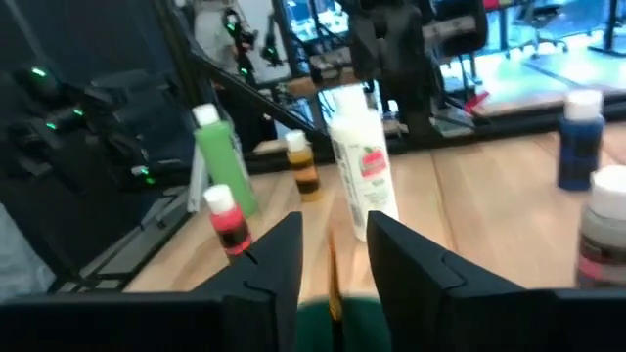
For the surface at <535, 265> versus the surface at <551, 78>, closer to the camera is the surface at <535, 265>.
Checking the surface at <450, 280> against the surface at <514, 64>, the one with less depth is the surface at <450, 280>.
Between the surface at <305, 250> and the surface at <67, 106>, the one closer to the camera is the surface at <305, 250>.
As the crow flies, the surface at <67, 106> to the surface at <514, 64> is 431.3 centimeters.
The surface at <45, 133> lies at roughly 50.8 centimeters from the camera.
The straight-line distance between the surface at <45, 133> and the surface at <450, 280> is 64.3 centimeters.
